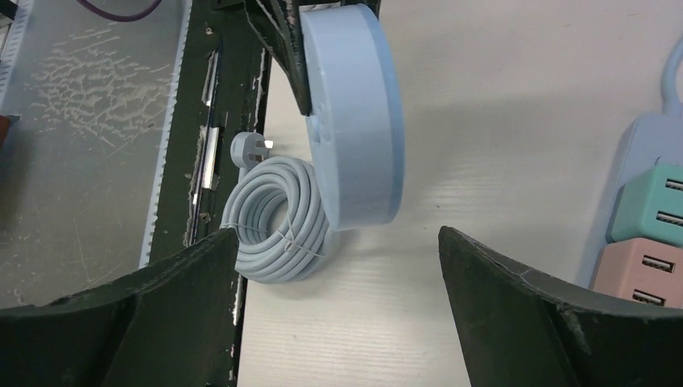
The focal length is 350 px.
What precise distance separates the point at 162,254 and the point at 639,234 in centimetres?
38.4

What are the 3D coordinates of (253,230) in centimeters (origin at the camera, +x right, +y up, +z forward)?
(-7.6, -3.2, 30.7)

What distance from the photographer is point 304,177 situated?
0.909 feet

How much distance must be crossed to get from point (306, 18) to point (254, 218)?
0.20 metres

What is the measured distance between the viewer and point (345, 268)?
0.29 metres

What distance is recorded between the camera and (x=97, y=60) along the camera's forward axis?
1.576 feet

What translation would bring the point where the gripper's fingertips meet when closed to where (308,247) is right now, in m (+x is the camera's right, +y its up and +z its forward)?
(-0.022, -0.023, 0.116)

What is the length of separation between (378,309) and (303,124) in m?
0.19

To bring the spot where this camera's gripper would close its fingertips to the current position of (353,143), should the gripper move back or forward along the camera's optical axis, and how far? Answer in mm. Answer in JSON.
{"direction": "back", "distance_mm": 22}

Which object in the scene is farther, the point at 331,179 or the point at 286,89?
the point at 286,89

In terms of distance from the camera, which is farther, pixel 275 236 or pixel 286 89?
pixel 286 89

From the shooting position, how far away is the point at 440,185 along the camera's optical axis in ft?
0.94

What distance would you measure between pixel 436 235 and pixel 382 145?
16.9 centimetres

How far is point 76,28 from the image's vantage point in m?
0.52

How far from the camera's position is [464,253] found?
116 mm

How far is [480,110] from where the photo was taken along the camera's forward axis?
291 mm

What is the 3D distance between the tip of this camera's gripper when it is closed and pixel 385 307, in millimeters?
151

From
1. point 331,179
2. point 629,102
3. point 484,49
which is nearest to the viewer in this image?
point 331,179

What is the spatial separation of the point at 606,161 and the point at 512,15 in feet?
0.49

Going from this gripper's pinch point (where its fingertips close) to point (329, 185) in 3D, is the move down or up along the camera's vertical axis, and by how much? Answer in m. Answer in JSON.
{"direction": "up", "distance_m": 0.021}

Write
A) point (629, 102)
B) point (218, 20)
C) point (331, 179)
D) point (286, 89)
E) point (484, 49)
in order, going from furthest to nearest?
point (218, 20) > point (286, 89) > point (484, 49) > point (629, 102) > point (331, 179)

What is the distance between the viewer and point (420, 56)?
1.058ft

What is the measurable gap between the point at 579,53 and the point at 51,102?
63.7 centimetres

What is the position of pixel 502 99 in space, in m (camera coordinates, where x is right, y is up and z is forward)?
(0.135, 0.079, 0.287)

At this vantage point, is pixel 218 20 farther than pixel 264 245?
Yes

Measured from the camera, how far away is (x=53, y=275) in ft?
1.32

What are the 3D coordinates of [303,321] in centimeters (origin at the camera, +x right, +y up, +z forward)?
(-3.1, -10.7, 29.5)
